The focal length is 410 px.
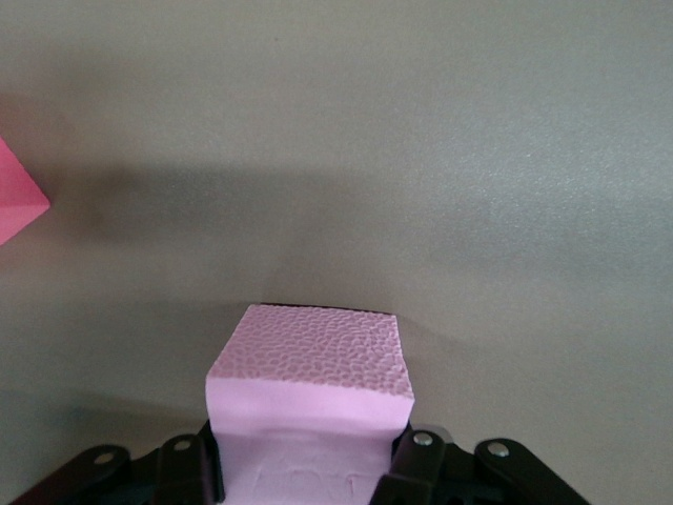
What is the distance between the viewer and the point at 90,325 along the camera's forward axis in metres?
0.183

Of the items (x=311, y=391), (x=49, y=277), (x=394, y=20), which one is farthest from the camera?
(x=49, y=277)

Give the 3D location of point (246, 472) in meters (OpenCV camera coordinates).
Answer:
(-0.028, 0.067, 0.124)

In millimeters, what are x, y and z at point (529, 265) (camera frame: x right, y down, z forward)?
(77, 5, 164)

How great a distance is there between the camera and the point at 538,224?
0.161 m

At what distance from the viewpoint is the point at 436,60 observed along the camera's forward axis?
0.155 metres

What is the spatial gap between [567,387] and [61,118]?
24.1cm

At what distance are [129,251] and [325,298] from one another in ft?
0.287

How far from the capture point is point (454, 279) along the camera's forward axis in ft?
0.549

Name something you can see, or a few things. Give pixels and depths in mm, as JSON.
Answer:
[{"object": "pale pink cube", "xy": [307, 405], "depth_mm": 119}]

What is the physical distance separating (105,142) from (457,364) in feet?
0.576

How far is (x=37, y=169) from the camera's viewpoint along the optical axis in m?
0.173

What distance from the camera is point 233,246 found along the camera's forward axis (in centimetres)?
17.2

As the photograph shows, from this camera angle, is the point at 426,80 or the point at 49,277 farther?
the point at 49,277

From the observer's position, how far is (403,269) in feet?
0.552

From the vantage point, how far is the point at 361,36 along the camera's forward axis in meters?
0.155

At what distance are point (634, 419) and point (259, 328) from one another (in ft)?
0.531

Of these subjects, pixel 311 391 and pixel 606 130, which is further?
pixel 606 130
